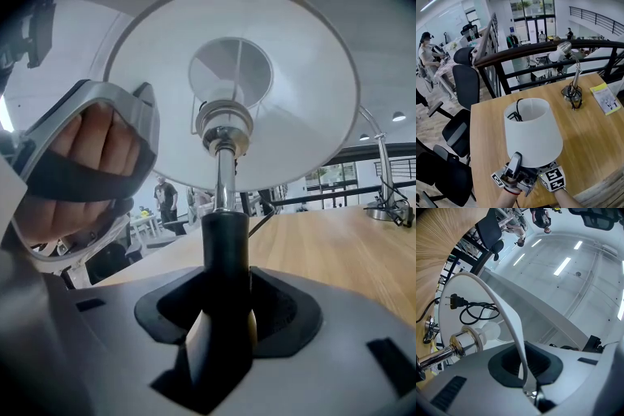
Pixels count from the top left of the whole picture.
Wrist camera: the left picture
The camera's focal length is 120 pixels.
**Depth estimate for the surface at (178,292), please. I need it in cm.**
The depth is 6.8 cm.

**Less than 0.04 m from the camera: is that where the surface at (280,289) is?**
no

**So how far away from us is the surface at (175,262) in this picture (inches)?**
The depth is 13.3 in.

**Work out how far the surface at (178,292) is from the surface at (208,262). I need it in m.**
Roughly 0.031 m in a straight line.

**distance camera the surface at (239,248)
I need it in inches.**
Maybe 3.4 in.

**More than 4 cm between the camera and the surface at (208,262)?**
yes

